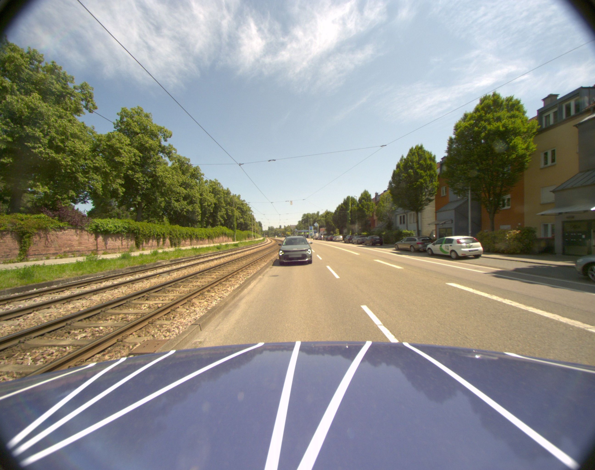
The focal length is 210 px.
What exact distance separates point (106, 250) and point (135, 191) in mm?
11646

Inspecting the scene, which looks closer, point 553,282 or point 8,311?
point 8,311

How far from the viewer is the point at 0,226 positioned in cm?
1067

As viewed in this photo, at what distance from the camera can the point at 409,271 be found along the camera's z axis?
891 cm

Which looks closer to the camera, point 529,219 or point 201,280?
point 201,280

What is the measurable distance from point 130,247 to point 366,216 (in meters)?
40.4

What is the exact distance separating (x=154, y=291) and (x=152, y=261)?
7319 millimetres

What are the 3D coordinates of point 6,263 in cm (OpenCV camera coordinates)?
(-1527, 136, 1092)

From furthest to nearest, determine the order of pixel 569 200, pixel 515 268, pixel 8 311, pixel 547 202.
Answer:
pixel 547 202
pixel 569 200
pixel 515 268
pixel 8 311

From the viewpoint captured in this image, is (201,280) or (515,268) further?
(515,268)

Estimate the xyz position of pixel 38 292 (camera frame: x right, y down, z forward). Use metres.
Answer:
(-8.04, 1.70, 6.45)

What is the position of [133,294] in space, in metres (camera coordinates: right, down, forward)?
(-5.00, 1.74, 6.34)

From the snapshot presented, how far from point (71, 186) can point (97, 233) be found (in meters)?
4.36

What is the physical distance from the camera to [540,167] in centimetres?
1587

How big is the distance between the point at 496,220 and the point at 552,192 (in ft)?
24.2

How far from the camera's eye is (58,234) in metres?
13.3

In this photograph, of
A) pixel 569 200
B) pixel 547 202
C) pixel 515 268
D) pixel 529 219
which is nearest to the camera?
pixel 515 268

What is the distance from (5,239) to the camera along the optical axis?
10938 millimetres

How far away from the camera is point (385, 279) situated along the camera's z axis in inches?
297

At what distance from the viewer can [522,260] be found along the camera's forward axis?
1208cm

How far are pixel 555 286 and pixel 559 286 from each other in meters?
0.10

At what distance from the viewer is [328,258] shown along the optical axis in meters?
14.9

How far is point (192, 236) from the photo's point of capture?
1219 inches
